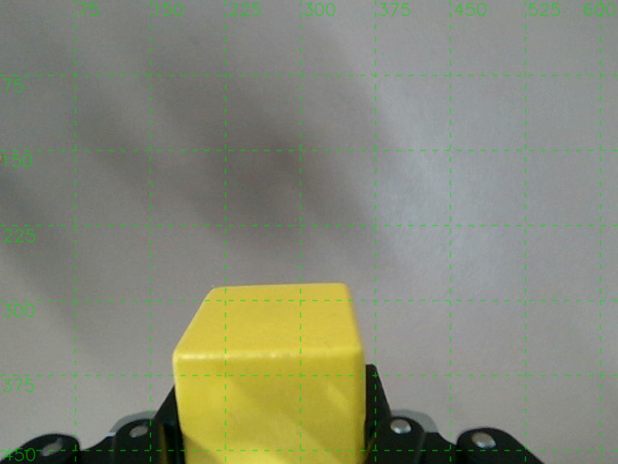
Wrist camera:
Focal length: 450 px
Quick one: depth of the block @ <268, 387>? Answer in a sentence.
Seen from the camera, the block @ <268, 387> lies at a depth of 11.6 cm.
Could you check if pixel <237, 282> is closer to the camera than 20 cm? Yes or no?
no
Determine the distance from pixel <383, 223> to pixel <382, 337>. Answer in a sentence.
The real-world distance between pixel <383, 223> and pixel <382, 337> is approximately 8.3 cm.
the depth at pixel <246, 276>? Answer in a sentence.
The camera's distance to pixel <246, 276> comes out to 32.2 cm.
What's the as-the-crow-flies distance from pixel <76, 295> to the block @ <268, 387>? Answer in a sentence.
The distance from pixel <76, 295> to the block @ <268, 387> is 27.4 cm.
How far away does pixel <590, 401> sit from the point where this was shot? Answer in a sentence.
The range from the camera to pixel <590, 401> is 32.0 cm.
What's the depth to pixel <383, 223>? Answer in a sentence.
The image puts pixel <383, 223> at a depth of 30.6 cm.
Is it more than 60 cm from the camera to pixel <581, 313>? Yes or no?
no
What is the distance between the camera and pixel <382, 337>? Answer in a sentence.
The camera is separated from pixel <382, 337> by 32.3 cm.
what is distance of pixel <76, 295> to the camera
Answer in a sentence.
Measured from the camera, pixel <76, 295> is 33.6 cm away.
